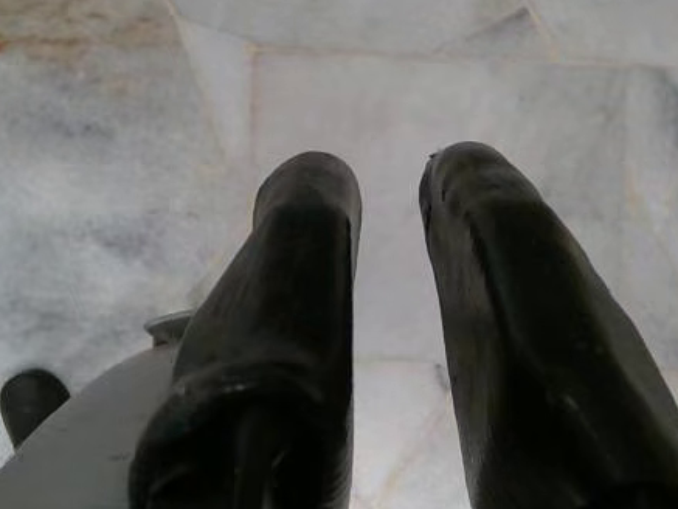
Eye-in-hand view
Seen from the camera, the point at (205, 196) lies at a depth of 646 millimeters.
Seen from the camera, the point at (16, 121) lies at a depth of 647 millimeters.
Seen from the camera, the point at (199, 263) lies at a depth of 652 millimeters.
Seen from the camera, the point at (461, 75) lies at a depth of 636 millimeters.
Seen from the camera, the point at (169, 64) lies at a depth of 637 millimeters.
Seen from the camera, the point at (635, 346) lies at a depth of 88 millimeters.
From the point at (563, 118) to the point at (16, 121) it is 566 millimeters.
